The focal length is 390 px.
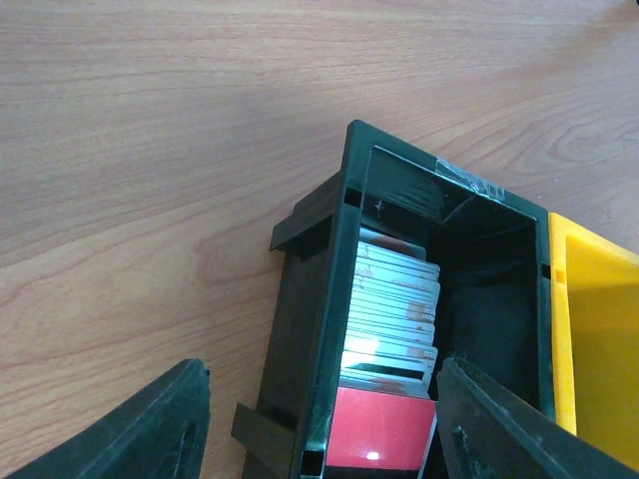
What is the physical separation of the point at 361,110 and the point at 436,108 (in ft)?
0.237

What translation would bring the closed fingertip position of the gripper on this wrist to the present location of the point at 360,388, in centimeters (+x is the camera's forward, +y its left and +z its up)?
(8.9, -2.0, -3.5)

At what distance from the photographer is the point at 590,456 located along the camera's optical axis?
5.3 centimetres

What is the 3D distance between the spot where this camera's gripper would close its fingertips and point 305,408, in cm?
3.0

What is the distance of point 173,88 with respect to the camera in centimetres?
20.6

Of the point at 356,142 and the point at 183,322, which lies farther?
the point at 183,322

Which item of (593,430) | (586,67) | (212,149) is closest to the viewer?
(212,149)

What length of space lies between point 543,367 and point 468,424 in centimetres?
12.0

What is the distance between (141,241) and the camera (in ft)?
0.599

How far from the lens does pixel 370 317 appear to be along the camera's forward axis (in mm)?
198

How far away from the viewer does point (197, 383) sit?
9.2cm

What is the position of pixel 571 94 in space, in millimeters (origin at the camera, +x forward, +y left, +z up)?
(401, -265, 152)

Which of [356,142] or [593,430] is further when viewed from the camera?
[593,430]

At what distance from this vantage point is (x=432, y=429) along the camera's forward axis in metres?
0.196

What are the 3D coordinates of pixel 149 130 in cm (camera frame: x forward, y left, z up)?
(19.6, 8.4, 5.6)

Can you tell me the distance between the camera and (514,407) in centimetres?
6.7

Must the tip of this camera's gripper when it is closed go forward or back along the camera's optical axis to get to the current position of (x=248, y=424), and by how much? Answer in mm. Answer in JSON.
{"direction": "forward", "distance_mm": 73}

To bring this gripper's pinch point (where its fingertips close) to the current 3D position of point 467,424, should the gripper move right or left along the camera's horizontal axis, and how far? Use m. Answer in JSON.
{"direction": "right", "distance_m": 0.030}

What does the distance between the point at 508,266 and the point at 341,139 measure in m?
0.125

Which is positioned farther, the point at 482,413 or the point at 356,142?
the point at 356,142

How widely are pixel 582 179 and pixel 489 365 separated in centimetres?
27.6

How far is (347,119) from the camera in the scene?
0.841 ft

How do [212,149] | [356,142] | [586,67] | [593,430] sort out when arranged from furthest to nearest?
[586,67] > [593,430] > [212,149] > [356,142]

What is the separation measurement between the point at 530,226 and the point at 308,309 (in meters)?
0.119

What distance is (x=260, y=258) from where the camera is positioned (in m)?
0.207

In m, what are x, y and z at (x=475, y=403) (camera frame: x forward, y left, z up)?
(0.075, -0.031, -0.032)

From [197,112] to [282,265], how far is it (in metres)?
0.095
